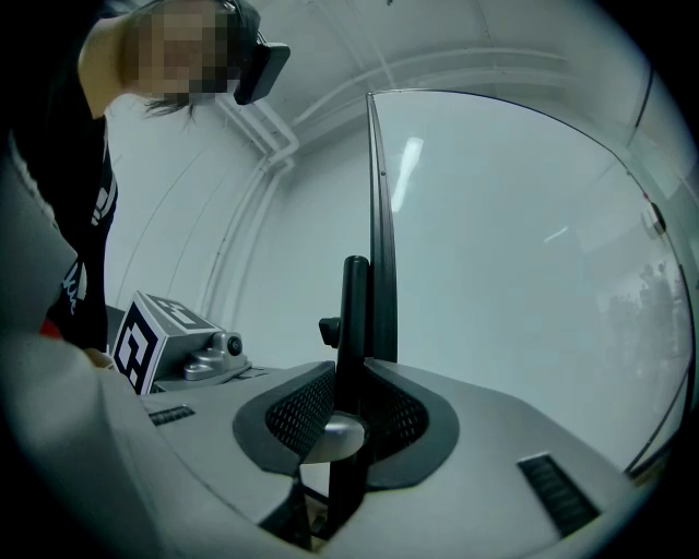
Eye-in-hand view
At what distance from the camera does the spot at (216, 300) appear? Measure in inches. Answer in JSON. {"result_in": 37.6}
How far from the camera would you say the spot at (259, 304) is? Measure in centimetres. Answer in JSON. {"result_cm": 121.1}
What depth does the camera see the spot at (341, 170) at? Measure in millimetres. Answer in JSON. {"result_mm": 1334}
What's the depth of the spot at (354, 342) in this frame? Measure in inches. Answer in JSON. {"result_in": 4.3}
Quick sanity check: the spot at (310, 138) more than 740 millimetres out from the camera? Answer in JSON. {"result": true}
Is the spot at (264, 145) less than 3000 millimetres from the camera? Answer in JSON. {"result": true}
